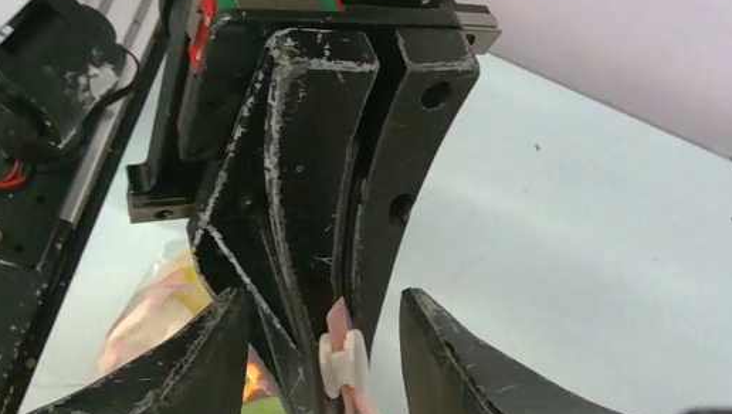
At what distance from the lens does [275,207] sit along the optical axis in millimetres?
144

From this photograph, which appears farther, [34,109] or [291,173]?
[34,109]

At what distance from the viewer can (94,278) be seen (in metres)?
0.439

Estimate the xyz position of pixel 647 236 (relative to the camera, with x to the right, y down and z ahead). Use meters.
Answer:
(0.295, 0.031, 0.660)

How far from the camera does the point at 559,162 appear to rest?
64.9cm

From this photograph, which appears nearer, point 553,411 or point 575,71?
point 553,411

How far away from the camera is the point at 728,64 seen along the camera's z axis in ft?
2.231

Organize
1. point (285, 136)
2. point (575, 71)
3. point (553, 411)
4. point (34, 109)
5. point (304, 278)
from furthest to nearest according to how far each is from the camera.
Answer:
point (575, 71)
point (34, 109)
point (304, 278)
point (285, 136)
point (553, 411)

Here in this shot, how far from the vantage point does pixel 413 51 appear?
0.136 meters

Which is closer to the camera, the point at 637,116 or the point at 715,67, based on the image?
the point at 715,67

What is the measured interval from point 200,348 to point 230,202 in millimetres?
79

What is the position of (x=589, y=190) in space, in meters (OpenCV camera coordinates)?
(0.231, -0.017, 0.651)

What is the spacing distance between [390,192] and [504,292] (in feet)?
1.434

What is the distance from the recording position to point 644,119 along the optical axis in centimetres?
78.0

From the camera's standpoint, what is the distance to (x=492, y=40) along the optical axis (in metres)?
0.166

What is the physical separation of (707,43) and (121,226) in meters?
0.605

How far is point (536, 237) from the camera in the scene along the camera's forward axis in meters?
0.604

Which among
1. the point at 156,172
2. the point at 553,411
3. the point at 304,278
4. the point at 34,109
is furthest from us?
the point at 34,109

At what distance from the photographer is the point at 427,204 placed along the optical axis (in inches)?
22.48

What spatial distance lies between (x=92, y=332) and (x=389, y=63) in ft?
1.223

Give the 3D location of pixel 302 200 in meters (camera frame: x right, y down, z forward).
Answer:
(-0.015, -0.001, 0.145)

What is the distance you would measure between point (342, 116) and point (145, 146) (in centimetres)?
39.6

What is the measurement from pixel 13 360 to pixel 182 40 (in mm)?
351
